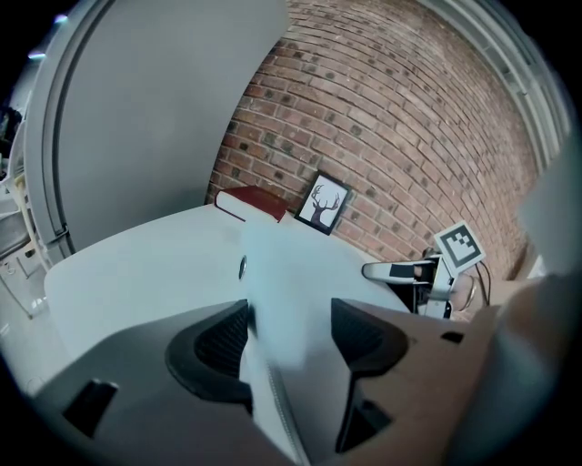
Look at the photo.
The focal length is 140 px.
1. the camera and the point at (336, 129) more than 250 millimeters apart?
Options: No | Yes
Yes
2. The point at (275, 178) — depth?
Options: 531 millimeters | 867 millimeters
531 millimeters
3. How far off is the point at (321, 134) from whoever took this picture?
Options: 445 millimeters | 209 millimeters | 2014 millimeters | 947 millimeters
445 millimeters
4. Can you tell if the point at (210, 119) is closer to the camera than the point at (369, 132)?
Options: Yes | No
Yes
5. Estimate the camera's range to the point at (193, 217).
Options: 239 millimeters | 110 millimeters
239 millimeters
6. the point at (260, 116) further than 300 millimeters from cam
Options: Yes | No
Yes
